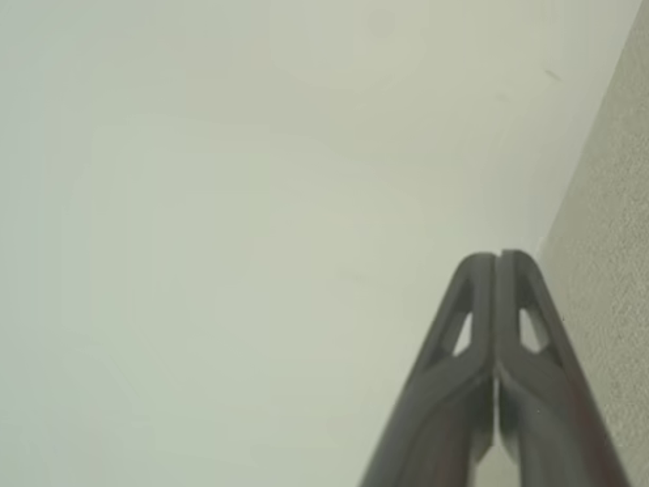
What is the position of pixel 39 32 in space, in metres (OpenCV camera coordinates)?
(-0.177, -0.136, 0.481)

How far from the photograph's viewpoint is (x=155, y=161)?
1.695 feet

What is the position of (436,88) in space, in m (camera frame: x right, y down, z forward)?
(0.082, -0.117, 0.481)

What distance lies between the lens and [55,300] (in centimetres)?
58.7

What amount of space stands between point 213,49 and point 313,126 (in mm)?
82

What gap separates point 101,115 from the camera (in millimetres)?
503

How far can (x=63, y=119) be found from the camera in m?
0.507

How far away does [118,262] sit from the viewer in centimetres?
56.9

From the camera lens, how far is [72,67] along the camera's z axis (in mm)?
488

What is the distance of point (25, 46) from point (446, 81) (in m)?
0.276

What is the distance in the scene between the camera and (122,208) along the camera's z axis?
54.0 cm

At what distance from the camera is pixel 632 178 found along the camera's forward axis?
0.323m

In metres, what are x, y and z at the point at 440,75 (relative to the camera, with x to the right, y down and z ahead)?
(0.084, -0.126, 0.475)

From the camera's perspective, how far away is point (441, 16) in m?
0.452
